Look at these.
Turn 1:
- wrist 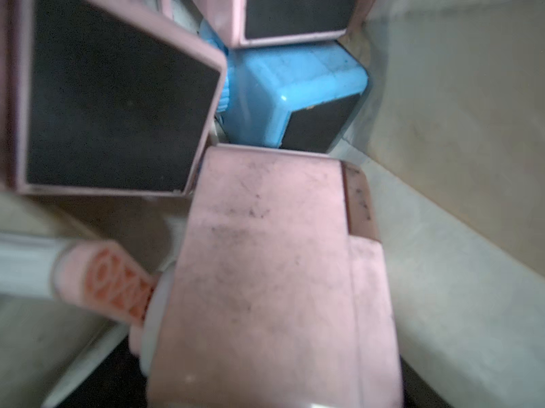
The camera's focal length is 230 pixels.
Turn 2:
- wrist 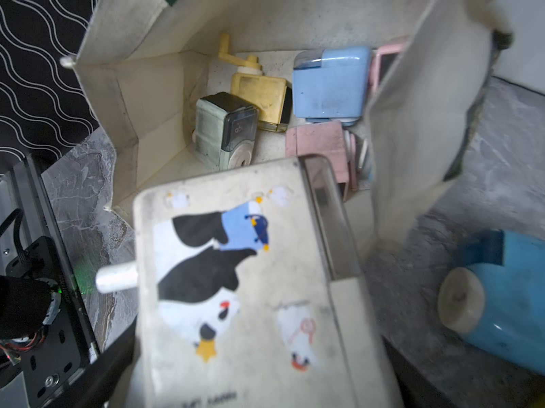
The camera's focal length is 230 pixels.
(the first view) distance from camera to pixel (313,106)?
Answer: about 3.4 inches
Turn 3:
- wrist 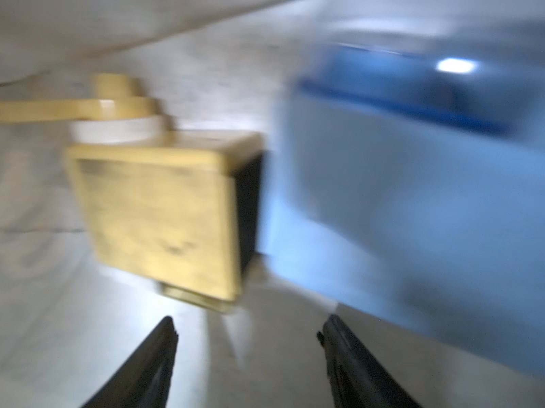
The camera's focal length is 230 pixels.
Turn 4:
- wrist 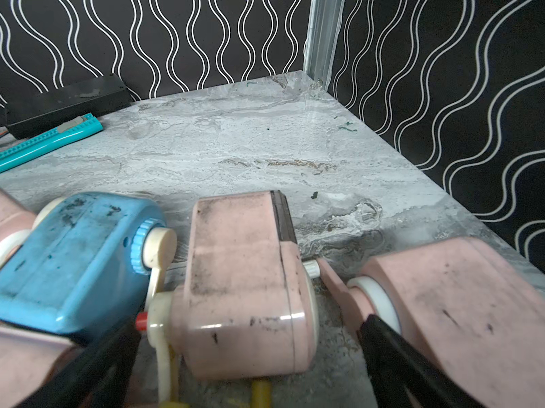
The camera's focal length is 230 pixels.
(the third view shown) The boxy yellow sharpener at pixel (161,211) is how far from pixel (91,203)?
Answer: about 1.3 inches
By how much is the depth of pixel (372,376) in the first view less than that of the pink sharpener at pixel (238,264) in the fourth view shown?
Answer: 2.0 inches
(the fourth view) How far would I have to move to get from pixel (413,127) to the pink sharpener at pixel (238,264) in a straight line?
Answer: about 10.9 inches
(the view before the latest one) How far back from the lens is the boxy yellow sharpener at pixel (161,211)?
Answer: about 3.1 inches
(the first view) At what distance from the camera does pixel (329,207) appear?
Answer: about 3.0 inches
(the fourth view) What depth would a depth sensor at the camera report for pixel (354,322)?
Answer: about 4.6 inches
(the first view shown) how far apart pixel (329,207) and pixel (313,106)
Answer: about 1.4 inches
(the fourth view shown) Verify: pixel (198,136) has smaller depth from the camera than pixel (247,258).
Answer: no
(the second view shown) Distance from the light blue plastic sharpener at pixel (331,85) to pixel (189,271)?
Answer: about 9.0 inches
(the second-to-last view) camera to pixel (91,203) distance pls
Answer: about 3.4 inches
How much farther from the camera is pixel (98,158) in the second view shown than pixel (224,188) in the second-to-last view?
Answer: 11.8 inches
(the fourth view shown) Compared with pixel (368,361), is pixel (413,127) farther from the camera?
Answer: yes
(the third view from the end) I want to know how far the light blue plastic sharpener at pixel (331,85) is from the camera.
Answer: about 9.3 inches
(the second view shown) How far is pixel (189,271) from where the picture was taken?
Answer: about 2.8 inches
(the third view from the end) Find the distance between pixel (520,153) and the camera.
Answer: about 10.8 inches
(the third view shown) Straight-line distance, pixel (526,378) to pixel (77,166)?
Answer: about 6.9 inches
